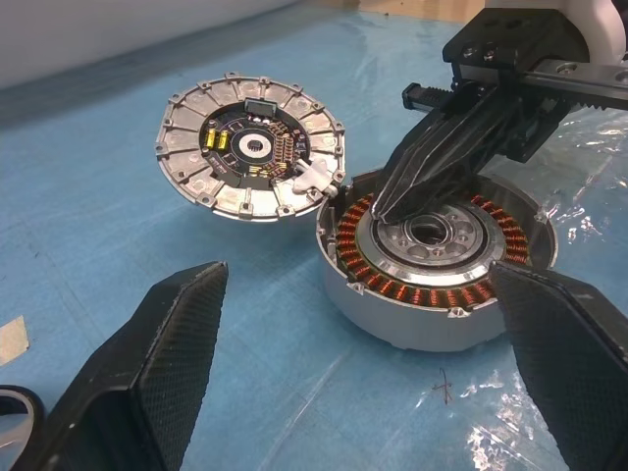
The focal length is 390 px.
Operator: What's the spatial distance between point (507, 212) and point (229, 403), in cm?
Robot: 13.8
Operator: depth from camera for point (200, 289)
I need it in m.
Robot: 0.083
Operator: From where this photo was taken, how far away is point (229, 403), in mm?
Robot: 142
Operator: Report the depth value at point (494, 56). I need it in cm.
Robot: 14.7
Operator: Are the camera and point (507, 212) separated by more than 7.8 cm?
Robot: yes
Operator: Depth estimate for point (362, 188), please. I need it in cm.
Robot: 18.5
